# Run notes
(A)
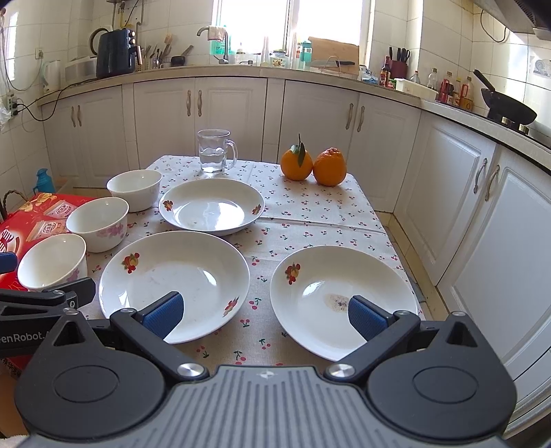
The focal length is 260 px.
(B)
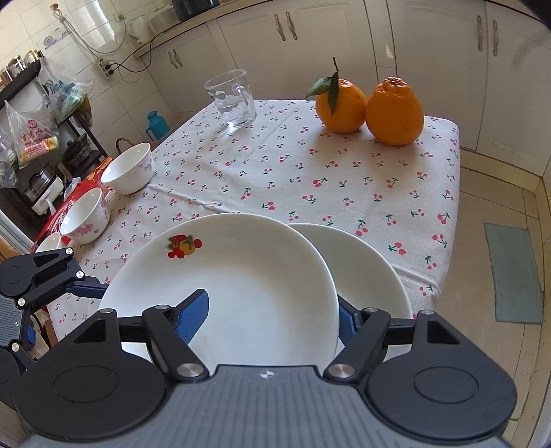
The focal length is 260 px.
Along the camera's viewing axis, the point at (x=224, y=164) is 37.6 centimeters out.
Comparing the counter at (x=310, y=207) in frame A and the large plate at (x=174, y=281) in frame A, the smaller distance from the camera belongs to the large plate.
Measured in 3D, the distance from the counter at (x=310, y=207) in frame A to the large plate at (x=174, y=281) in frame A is 30.6 centimeters.
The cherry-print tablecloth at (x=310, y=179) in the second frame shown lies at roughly 30.1 centimeters from the camera.
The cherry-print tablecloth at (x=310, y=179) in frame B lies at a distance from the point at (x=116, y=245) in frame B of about 29.7 centimeters.
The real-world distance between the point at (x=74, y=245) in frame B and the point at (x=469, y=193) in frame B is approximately 127.6 centimeters.
